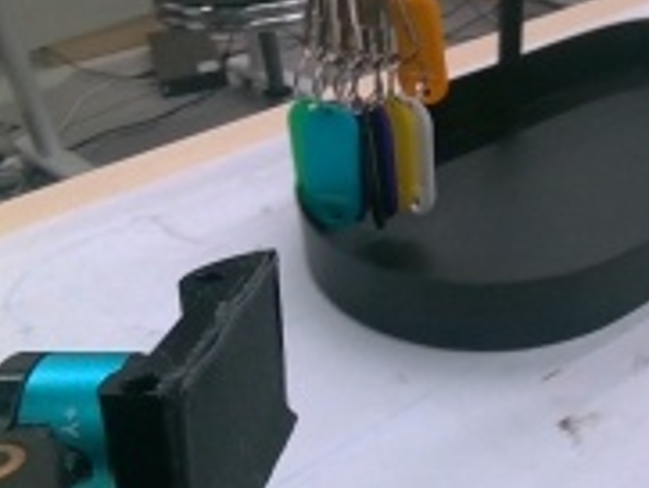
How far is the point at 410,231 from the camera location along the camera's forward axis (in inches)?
13.08

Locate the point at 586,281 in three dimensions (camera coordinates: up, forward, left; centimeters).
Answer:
(-1.2, 25.0, -8.7)

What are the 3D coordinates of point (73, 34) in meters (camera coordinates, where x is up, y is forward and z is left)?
(0.436, 1.761, 0.515)

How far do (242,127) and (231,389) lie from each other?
382mm

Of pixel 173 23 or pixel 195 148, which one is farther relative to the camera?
pixel 173 23

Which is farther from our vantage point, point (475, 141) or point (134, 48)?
point (134, 48)

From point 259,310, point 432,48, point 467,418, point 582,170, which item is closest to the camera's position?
point 259,310

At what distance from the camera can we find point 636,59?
431 mm

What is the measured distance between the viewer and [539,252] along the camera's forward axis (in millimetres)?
307

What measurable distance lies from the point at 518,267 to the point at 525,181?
0.068 meters

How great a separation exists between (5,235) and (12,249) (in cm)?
1.7

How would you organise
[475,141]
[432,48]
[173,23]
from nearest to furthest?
[432,48], [475,141], [173,23]

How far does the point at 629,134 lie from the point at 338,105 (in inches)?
6.56

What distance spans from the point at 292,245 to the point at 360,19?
9.9cm

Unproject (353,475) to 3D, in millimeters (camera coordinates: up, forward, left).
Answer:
(-69, 229, -9)

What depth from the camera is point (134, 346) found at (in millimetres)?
296

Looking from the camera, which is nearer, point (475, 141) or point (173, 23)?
point (475, 141)

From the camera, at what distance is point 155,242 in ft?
1.165

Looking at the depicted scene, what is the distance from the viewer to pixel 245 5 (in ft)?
3.574

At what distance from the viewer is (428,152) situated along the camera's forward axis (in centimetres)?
31.6

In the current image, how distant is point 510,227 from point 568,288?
78 millimetres

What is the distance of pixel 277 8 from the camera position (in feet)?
3.569

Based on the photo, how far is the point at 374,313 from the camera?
27.6 centimetres
